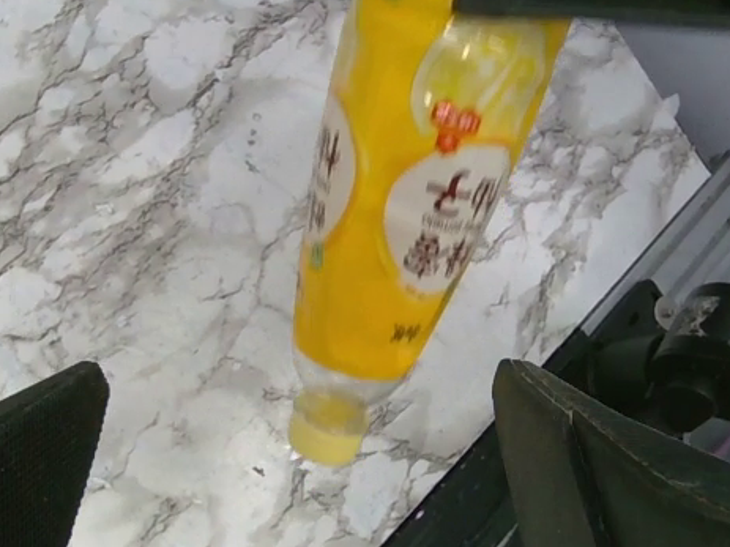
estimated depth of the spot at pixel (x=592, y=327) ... 56.7 cm
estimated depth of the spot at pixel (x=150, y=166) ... 42.0 cm
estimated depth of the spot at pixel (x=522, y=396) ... 13.2 cm
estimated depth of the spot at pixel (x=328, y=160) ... 22.3 cm
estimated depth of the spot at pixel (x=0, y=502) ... 9.7 cm
